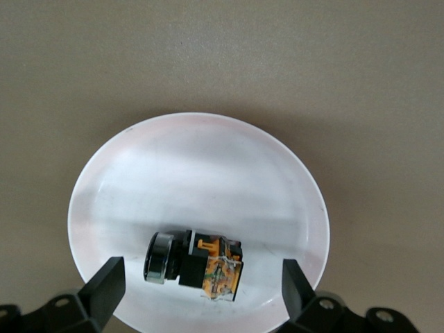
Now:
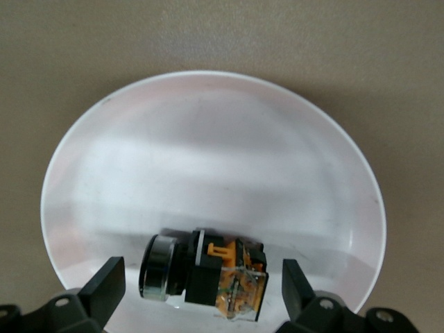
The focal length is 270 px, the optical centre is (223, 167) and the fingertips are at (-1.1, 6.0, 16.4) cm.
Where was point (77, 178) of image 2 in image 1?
[97, 186]
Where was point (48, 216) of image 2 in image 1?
[73, 214]
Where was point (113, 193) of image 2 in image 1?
[124, 198]
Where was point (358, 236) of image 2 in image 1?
[311, 236]
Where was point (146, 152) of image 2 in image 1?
[153, 167]
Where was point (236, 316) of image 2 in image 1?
[217, 296]
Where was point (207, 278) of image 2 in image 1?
[196, 265]
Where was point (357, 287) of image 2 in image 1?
[311, 276]
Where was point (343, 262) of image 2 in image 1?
[301, 257]
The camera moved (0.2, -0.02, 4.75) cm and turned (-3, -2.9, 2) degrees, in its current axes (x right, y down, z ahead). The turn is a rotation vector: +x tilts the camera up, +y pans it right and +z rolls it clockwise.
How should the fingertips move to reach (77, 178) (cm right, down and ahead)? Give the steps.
Match in image 1: (97, 186)
Lens distortion: small
With the camera's turn undone = (97, 186) rotated by (3, 2.9, -2) degrees = (114, 176)
Parallax in x = 114 - 77 = 37 px
Pixels from centre = 114 - 223 = -109 px
Depth = (focal length · move right - pixels from centre · move ahead) / parallax = (270 · 0.2 - (-109) · 4.75) / 37 = (54 - (-517.75)) / 37 = 571.75 / 37 = 15.5 cm
Right of the camera = (x - centre x) · depth / focal length = (77 - 223) · 15.5 / 270 = -8.4 cm
Down from the camera = (y - centre y) · depth / focal length = (178 - 167) · 15.5 / 270 = 0.6 cm
From the fingertips = (right, down, depth) - fingertips = (-8.4, 0.6, 15.5) - (-1.1, 6.0, 16.4) = (-7.3, -5.4, -0.9) cm
Between the fingers? no
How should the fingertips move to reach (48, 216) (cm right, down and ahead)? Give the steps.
Match in image 1: (73, 214)
Lens distortion: small
With the camera's turn undone = (73, 214) rotated by (3, 2.9, -2) degrees = (93, 203)
Parallax in x = 93 - 48 = 45 px
Pixels from centre = 93 - 223 = -130 px
Depth = (focal length · move right - pixels from centre · move ahead) / parallax = (270 · 0.2 - (-130) · 4.75) / 45 = (54 - (-617.5)) / 45 = 671.5 / 45 = 14.9 cm
Right of the camera = (x - centre x) · depth / focal length = (48 - 223) · 14.9 / 270 = -9.7 cm
Down from the camera = (y - centre y) · depth / focal length = (216 - 167) · 14.9 / 270 = 2.7 cm
From the fingertips = (right, down, depth) - fingertips = (-9.7, 2.7, 14.9) - (-1.1, 6.0, 16.4) = (-8.6, -3.3, -1.5) cm
Between the fingers? no
